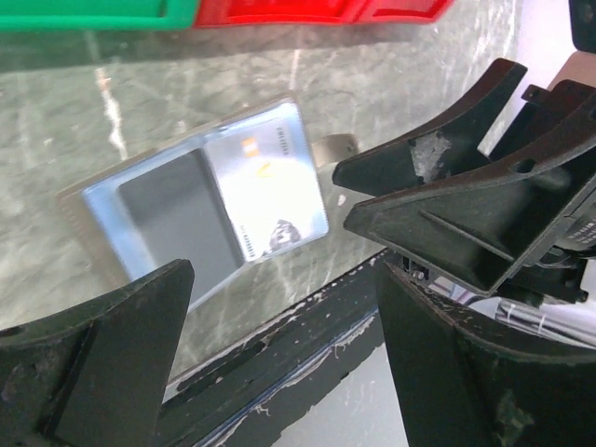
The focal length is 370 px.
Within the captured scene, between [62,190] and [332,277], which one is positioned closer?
[62,190]

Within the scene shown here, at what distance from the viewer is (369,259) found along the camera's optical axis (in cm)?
37.7

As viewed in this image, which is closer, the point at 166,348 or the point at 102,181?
the point at 166,348

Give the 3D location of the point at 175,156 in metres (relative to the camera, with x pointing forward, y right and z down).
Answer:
(0.203, -0.068, -0.038)

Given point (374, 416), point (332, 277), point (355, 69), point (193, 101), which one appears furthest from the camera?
point (374, 416)

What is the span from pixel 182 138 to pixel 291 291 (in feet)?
0.505

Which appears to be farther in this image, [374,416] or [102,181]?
[374,416]

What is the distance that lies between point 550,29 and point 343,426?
634 millimetres

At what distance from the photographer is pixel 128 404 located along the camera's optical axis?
97mm

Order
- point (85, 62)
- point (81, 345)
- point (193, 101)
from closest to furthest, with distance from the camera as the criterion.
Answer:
point (81, 345), point (85, 62), point (193, 101)

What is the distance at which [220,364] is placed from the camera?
0.266 m

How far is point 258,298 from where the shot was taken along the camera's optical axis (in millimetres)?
281

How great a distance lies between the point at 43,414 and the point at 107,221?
13.2cm

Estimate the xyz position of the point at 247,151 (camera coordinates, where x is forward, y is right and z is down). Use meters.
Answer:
(0.228, -0.031, -0.046)

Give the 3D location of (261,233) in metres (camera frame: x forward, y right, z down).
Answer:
(0.250, -0.025, 0.005)

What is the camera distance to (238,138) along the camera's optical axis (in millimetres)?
225

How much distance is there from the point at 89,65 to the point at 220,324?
0.580ft

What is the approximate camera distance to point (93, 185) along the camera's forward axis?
7.19 inches

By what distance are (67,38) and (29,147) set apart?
0.053 m

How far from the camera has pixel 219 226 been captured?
232 mm

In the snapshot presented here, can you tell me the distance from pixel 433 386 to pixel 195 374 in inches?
8.01

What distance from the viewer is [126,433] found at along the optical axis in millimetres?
96

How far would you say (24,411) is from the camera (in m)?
0.061
